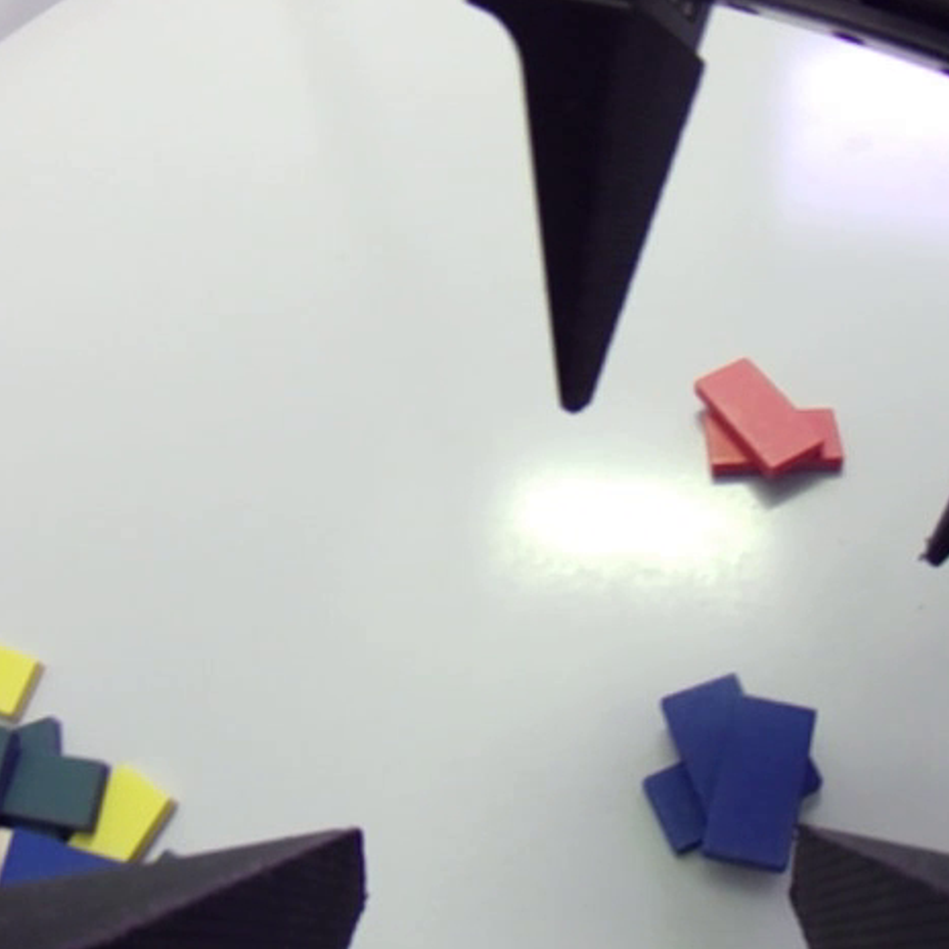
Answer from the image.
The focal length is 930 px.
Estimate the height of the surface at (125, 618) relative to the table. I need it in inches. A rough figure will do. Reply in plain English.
Its height is 0 inches.
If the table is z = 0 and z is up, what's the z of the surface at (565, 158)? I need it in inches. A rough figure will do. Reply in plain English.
Its height is 6 inches.
